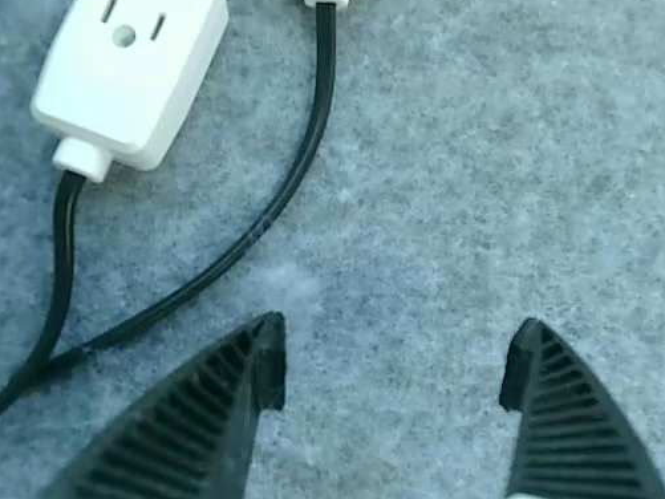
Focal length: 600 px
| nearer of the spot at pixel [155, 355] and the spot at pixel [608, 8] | the spot at pixel [155, 355] |
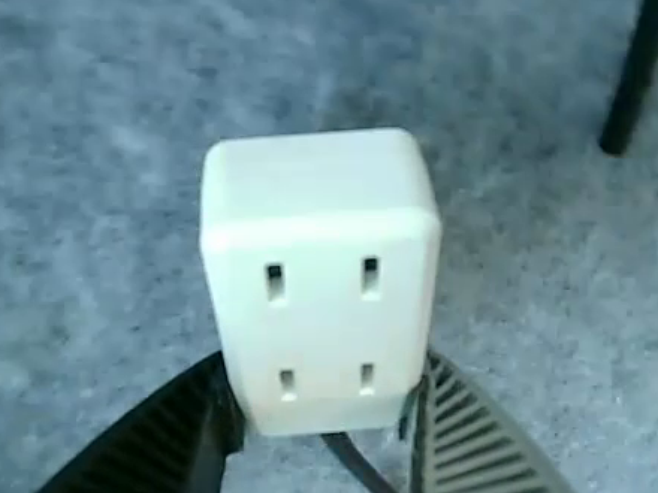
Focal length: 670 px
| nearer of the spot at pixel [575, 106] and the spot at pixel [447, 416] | the spot at pixel [447, 416] |
